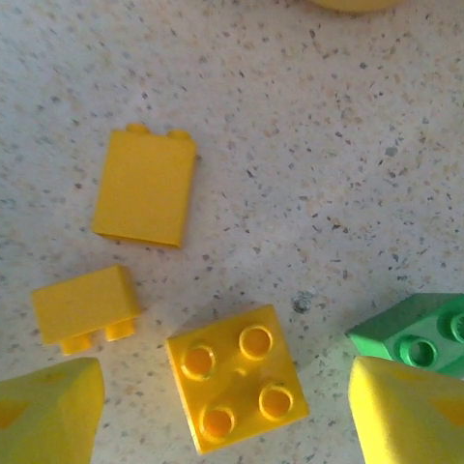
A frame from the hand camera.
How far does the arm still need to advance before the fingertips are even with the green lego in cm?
About 2 centimetres
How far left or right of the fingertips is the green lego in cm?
6 centimetres to the right
